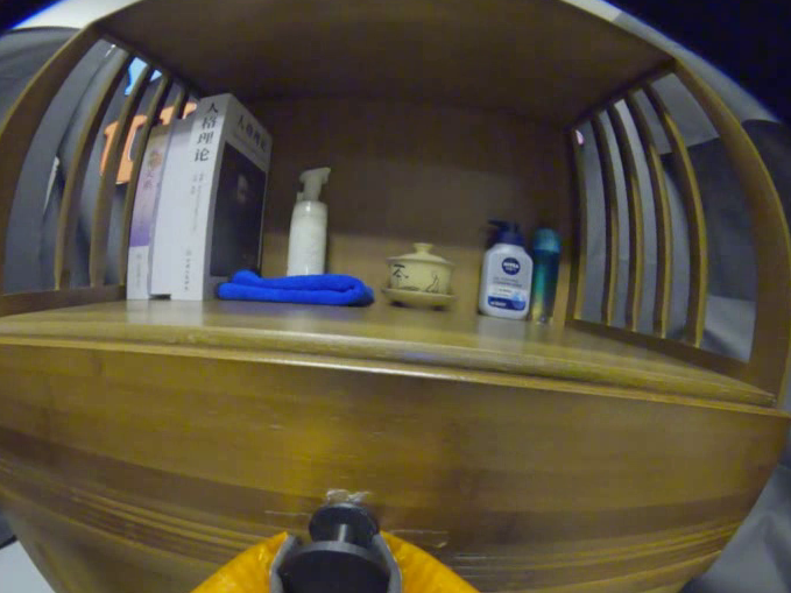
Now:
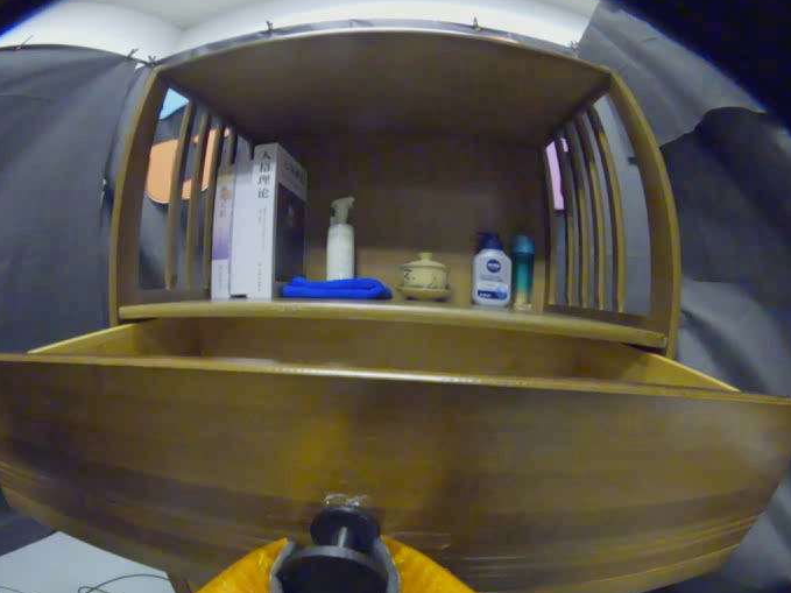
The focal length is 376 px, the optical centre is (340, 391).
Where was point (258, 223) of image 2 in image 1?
[191, 196]
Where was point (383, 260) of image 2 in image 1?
[365, 252]
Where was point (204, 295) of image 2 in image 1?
[116, 295]
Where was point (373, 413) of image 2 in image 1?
moved
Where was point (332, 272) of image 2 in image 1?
[295, 264]
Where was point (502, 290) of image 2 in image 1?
[520, 298]
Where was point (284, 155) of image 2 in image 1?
[238, 109]
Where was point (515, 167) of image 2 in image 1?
[539, 147]
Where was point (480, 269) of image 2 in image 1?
[493, 269]
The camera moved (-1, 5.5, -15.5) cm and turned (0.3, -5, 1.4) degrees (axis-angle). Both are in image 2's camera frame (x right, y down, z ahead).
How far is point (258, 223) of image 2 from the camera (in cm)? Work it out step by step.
Same point in image 1: (191, 196)
Lens distortion: too large to triangulate
Depth ≈ 46.0 cm
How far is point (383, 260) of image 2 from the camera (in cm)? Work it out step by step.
Same point in image 1: (365, 252)
Lens distortion: too large to triangulate
Depth ≈ 59.8 cm
